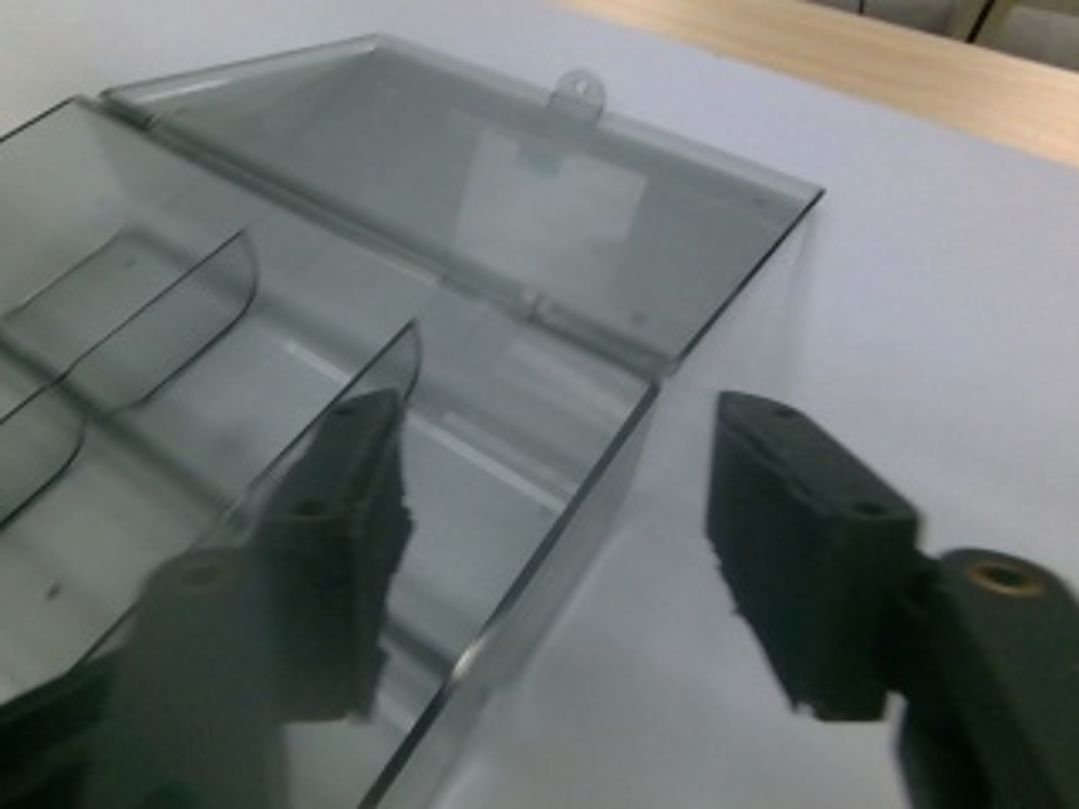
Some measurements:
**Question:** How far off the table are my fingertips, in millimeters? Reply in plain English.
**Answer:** The tips are 58 mm up.

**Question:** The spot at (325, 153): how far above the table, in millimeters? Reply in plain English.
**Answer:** Its height is 0 mm.

